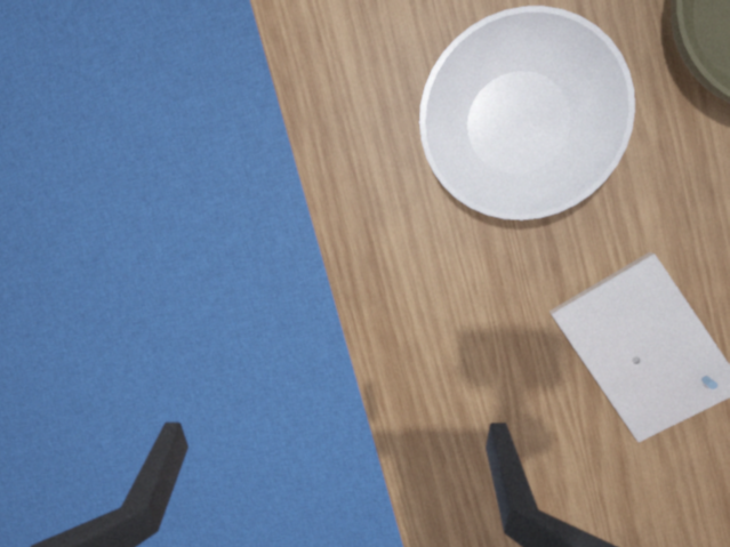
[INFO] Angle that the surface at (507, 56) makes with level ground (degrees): 40 deg
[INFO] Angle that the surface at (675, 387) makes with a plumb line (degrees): 90 deg
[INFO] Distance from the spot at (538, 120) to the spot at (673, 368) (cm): 18.0 cm
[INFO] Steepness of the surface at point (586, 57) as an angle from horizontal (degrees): 54 deg
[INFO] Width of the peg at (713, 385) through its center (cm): 0.5 cm
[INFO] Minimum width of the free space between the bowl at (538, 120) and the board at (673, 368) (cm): 6.1 cm
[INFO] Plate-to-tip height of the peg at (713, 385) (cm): 1.0 cm
